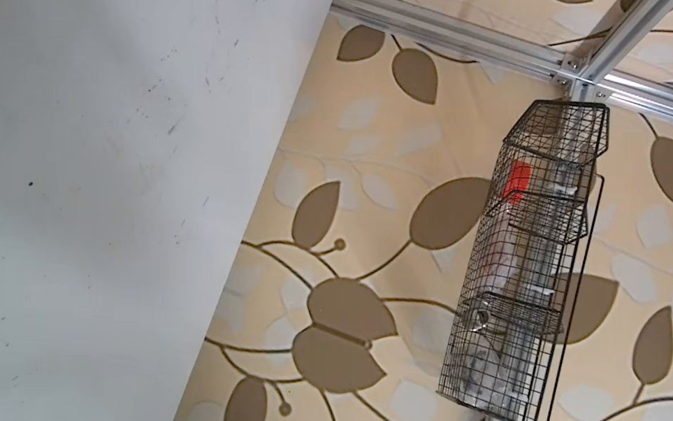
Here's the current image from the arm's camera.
> Can you tell me whether the point at column 22, row 303 or the point at column 407, row 162 is closer to the camera? Return JSON.
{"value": "point at column 22, row 303"}
> quick q: the point at column 418, row 206 under 1 m from the cam? Return JSON.
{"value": true}
> Give the 3D distance separating the point at column 140, row 340 and the point at column 360, row 209. Use m. Return JSON.
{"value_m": 0.38}
> Which sits closer to the camera, the point at column 140, row 340 or the point at column 360, row 209, in this frame? Return JSON.
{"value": "point at column 140, row 340"}
> How far does the camera sit from the point at column 529, row 89? Use m. Return JSON.
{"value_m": 0.75}
> How far is the point at column 356, row 99 from me, looking through this camera? Use m. Return JSON.
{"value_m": 0.75}
